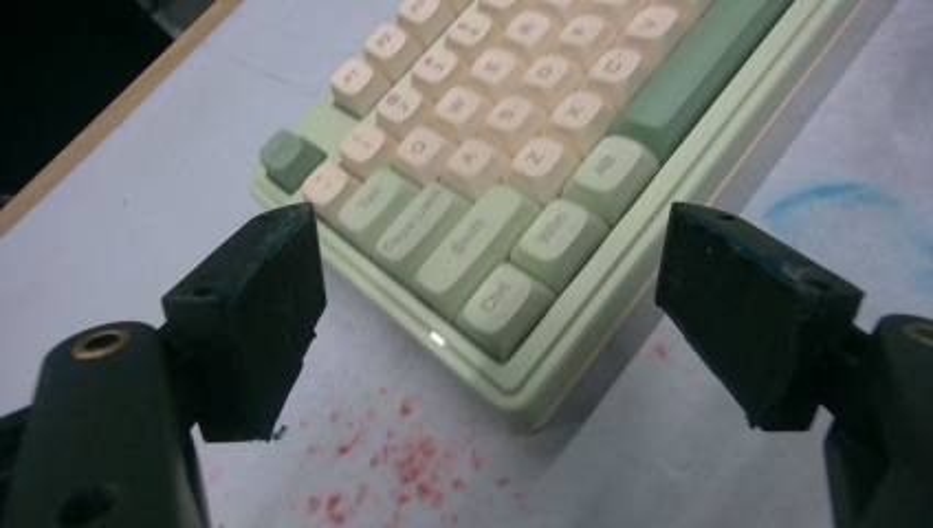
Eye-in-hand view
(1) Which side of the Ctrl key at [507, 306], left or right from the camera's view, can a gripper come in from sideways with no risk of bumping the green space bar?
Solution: left
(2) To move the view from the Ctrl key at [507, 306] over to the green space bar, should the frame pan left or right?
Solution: right
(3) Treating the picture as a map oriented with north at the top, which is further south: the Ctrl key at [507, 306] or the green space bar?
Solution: the Ctrl key
